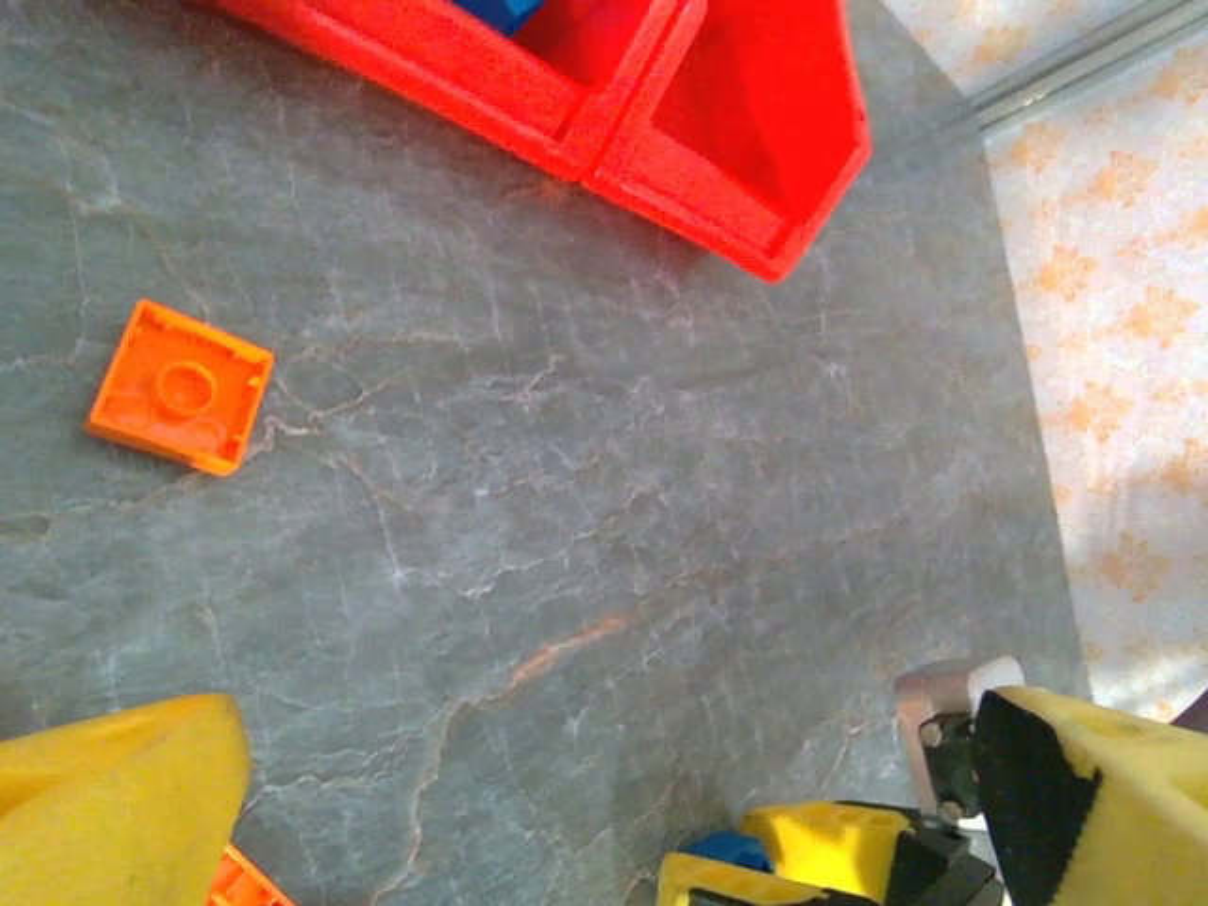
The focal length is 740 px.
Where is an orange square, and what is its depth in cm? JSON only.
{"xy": [182, 387], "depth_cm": 17.4}
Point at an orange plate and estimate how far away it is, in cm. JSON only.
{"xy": [240, 878], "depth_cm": 15.4}
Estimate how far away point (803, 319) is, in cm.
40.5
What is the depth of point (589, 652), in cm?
25.4
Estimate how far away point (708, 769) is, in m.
0.281
